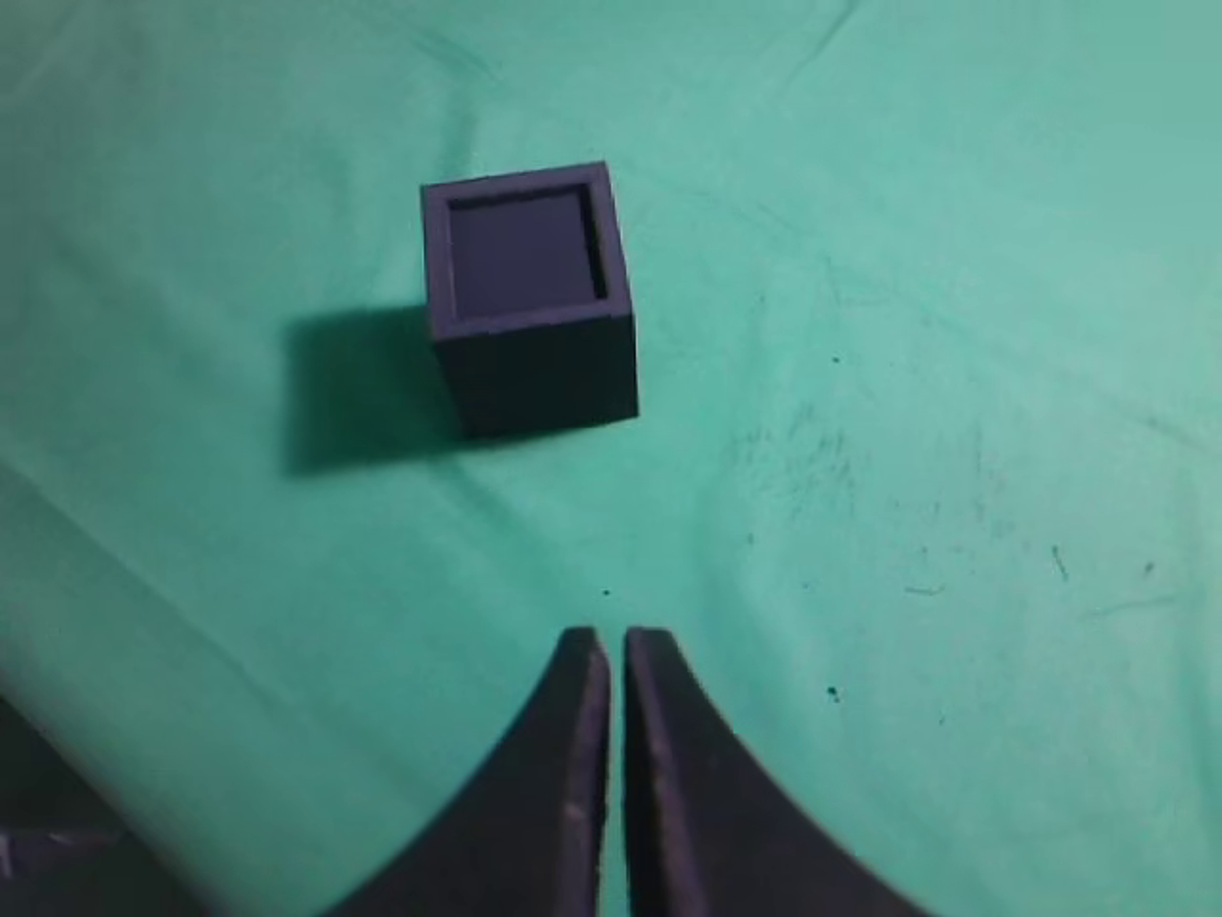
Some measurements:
Is the dark box at (529,295) positioned on the right or on the left of the green cloth at (917,287), as seen in the image? left
Based on the image, is the dark box at (529,295) more than 6 centimeters across? (Y/N) Y
